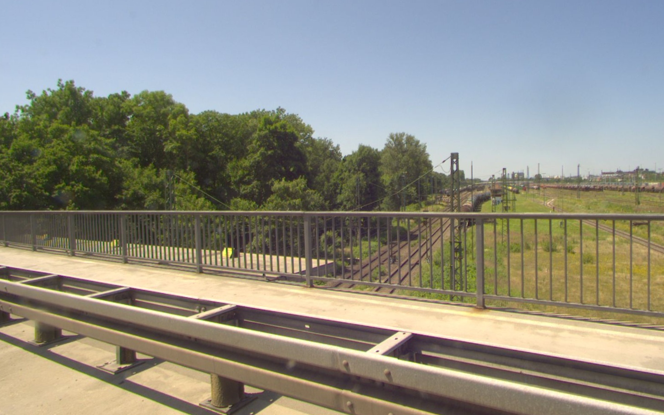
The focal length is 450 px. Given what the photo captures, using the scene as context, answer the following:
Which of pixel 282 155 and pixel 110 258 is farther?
pixel 282 155

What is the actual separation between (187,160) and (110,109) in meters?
12.1

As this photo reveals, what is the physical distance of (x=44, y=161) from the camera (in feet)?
139

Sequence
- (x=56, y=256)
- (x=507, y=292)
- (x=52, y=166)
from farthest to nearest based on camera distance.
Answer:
(x=52, y=166)
(x=507, y=292)
(x=56, y=256)

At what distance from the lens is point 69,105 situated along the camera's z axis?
5983 cm

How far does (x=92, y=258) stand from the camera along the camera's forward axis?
9.90 meters

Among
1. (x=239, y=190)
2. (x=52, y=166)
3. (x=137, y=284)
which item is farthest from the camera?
(x=239, y=190)

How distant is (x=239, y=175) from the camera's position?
68.2 meters

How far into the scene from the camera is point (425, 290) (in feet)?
130

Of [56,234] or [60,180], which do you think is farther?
[60,180]

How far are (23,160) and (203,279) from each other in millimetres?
48278

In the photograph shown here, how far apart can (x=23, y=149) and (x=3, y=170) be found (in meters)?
4.92

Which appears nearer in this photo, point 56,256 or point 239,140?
point 56,256

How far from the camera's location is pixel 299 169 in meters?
71.0

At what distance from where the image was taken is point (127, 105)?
6487cm

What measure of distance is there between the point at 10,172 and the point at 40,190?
8.38ft

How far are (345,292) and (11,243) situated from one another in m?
31.2

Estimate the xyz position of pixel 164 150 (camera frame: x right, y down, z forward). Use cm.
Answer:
(-2524, -831, 6980)

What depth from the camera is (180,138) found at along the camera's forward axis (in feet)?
205

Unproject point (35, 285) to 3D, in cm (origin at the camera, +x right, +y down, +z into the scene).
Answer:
(-288, 73, 457)

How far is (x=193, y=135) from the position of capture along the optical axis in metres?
63.7

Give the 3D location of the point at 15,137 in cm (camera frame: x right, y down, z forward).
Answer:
(-3046, -655, 4515)

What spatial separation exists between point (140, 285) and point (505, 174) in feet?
201
